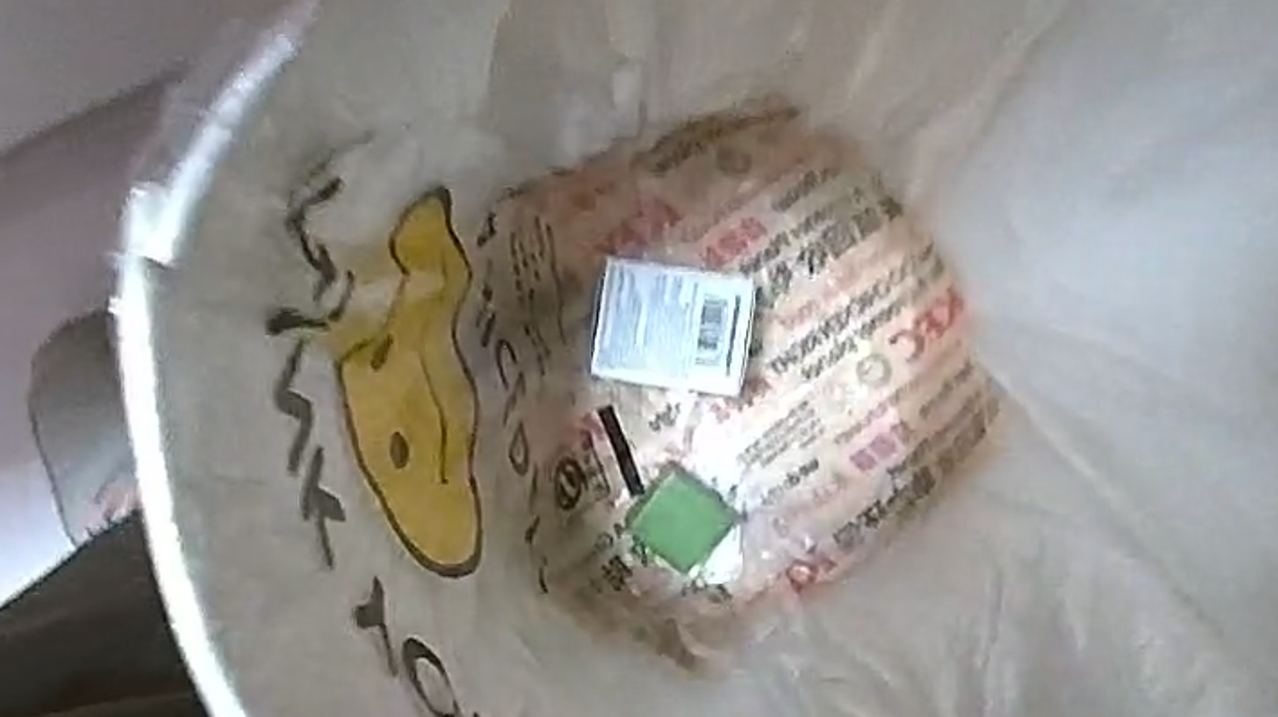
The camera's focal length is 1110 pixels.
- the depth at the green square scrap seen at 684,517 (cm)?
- About 43.4 cm
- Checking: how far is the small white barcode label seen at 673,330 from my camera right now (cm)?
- About 39.1 cm
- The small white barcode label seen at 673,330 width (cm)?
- About 5.4 cm
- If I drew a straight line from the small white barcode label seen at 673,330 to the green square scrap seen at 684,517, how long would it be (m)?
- About 0.080 m
